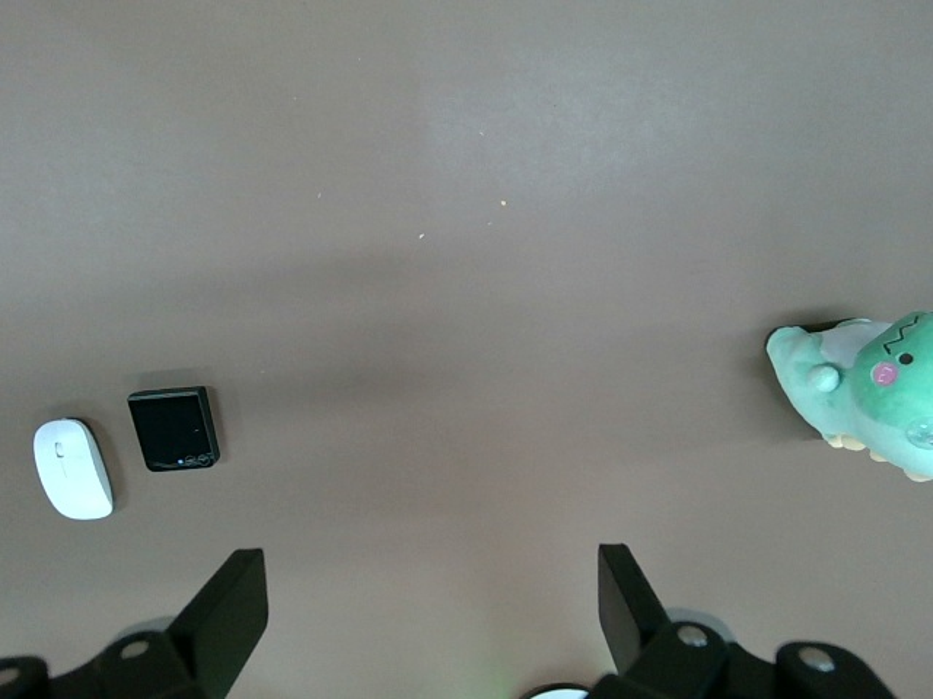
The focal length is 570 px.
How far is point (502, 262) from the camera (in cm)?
52.6
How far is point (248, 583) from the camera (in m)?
0.14
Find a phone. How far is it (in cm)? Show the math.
Position in the image: (172, 421)
Edges: (137, 437), (212, 421)
Size in the image = √((212 − 137)² + (437 − 421)²) = 77 px
Actual size ≈ 7.7 cm
Distance = focal length × actual size / size in the image = 570 × 7.7 / 77 = 57.0 cm
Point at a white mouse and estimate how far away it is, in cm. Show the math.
Position in the image: (73, 474)
Edges: (56, 421), (86, 519)
Size in the image = √((86 − 56)² + (519 − 421)²) = 102 px
Actual size ≈ 10.6 cm
Distance = focal length × actual size / size in the image = 570 × 10.6 / 102 = 59.2 cm
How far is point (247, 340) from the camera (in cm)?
54.3
